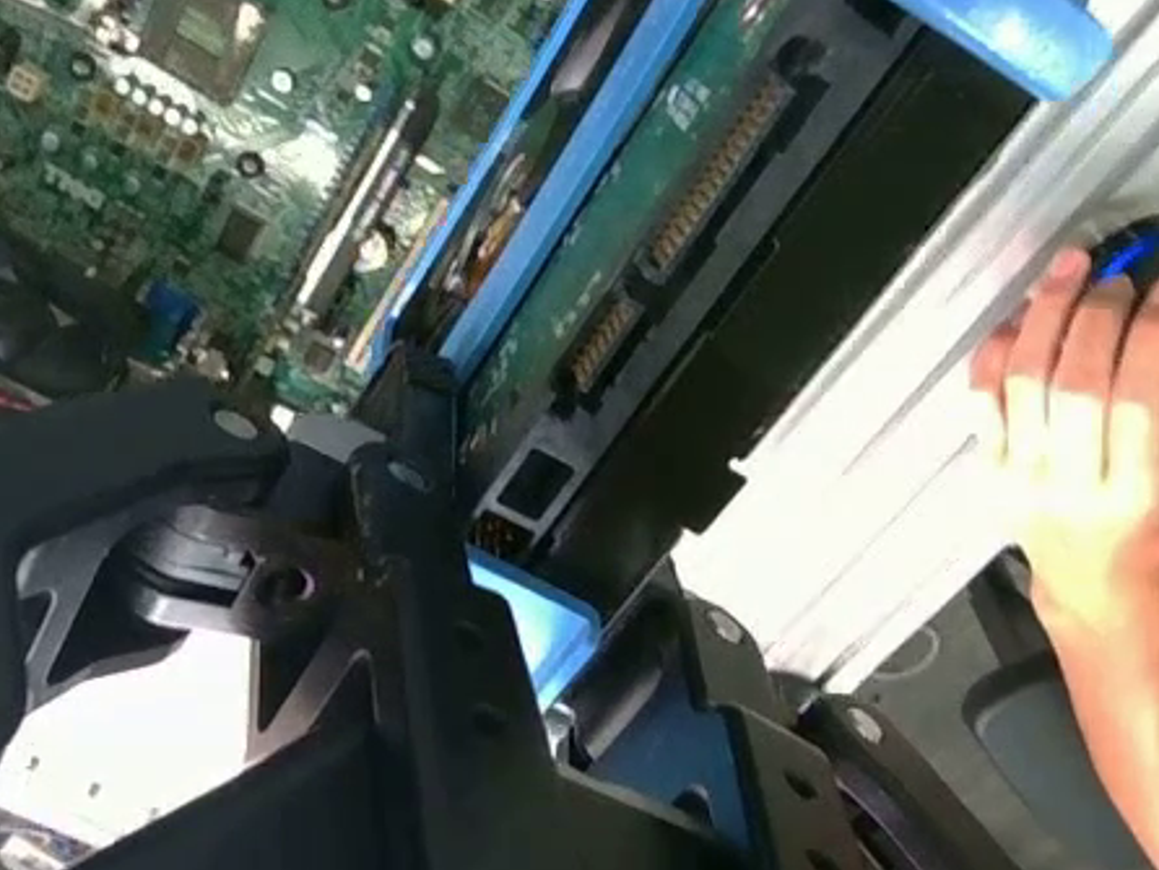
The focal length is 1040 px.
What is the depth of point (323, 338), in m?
0.46
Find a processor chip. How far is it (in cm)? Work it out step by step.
Position in the image: (201, 35)
Edges: (150, 1), (250, 57)
Size in pixels = √((250 − 150)² + (57 − 1)²) = 115 px
Physical size ≈ 4.2 cm
Depth = focal length × physical size ÷ size in pixels = 1040 × 4.2 ÷ 115 = 38.0 cm
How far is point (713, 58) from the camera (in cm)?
12.0
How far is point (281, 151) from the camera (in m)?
0.42
